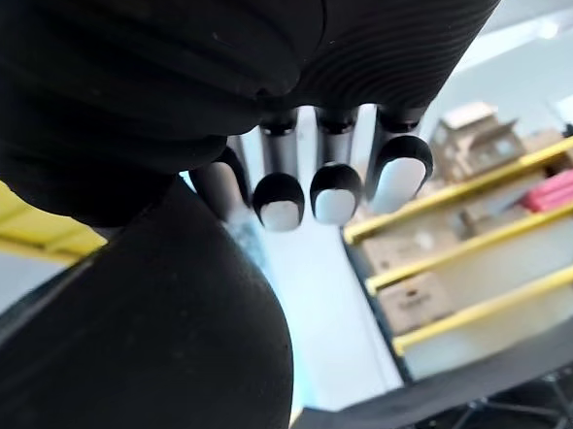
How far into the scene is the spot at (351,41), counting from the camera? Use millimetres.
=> 63 mm
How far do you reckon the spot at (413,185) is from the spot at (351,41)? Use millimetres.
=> 66 mm
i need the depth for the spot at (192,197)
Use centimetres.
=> 8.4 cm
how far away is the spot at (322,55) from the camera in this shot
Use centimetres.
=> 6.6 cm
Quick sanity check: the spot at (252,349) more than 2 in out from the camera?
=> yes
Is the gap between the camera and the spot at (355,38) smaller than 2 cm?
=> no
